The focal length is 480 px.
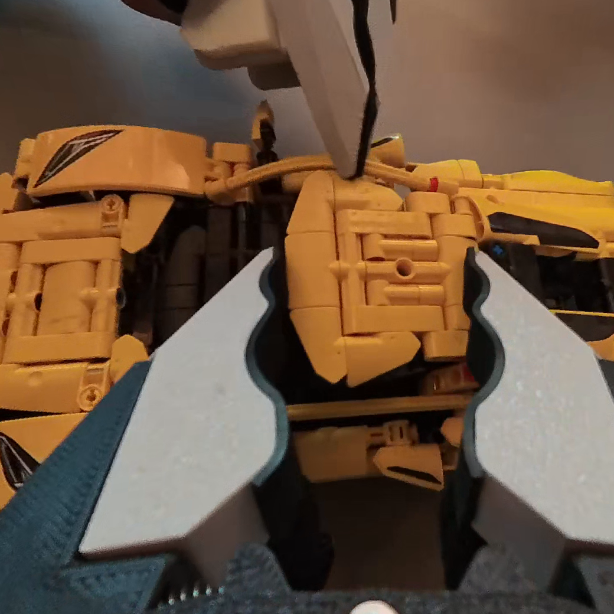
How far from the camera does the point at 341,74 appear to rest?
0.464 feet

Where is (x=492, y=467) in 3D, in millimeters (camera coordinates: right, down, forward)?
(28, 24, 68)

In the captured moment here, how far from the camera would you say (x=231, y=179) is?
0.552 feet

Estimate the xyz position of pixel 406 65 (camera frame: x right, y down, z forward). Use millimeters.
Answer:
(60, -139, 266)

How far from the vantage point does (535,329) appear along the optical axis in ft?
0.308

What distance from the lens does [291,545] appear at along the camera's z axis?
0.578ft

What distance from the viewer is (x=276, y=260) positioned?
12.6cm

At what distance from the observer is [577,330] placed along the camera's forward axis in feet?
0.481

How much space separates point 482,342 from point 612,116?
0.862ft

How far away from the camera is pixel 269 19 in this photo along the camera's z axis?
0.147 m

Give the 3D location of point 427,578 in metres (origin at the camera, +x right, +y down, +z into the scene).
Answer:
(0.048, 0.105, 0.180)

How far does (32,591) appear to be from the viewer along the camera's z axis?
0.063 metres

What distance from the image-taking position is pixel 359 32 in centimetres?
15.6
